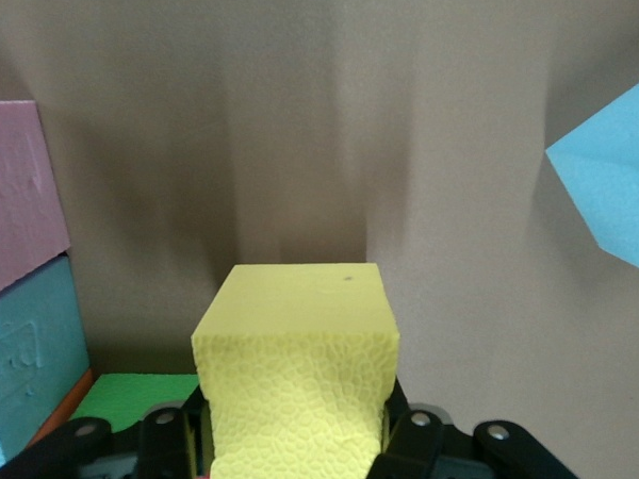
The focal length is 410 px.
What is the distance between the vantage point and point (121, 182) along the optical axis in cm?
17.8

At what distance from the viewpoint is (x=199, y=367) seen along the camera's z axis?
12.2 cm

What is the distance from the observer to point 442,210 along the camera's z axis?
0.185 m

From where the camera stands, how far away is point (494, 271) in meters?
0.195

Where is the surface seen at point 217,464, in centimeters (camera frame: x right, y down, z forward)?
(-3.2, 7.2, 13.1)

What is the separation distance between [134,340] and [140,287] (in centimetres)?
2.9

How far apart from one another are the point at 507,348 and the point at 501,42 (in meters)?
0.145

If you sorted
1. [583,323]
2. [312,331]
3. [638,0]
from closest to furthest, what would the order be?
[312,331] < [638,0] < [583,323]

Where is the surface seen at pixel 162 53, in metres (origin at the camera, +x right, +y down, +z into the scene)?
(-0.061, -0.073, 0.162)

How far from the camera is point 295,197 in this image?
18.1 cm

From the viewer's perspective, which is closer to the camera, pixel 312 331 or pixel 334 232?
pixel 312 331

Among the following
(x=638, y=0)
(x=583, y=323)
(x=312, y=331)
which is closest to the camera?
(x=312, y=331)

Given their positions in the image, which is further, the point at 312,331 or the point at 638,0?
the point at 638,0

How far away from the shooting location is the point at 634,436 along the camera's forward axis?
23.0 cm

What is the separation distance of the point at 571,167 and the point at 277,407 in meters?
0.147

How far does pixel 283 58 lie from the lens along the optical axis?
0.536 ft

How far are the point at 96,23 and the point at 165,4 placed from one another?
0.028 m

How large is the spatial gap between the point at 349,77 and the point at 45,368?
0.568 ft

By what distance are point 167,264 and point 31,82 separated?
9.0 centimetres

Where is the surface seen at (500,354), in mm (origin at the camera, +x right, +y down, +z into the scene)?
(93, 60, 210)

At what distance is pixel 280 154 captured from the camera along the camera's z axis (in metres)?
0.175

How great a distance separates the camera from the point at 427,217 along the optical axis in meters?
0.186

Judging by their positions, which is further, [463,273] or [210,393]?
[463,273]
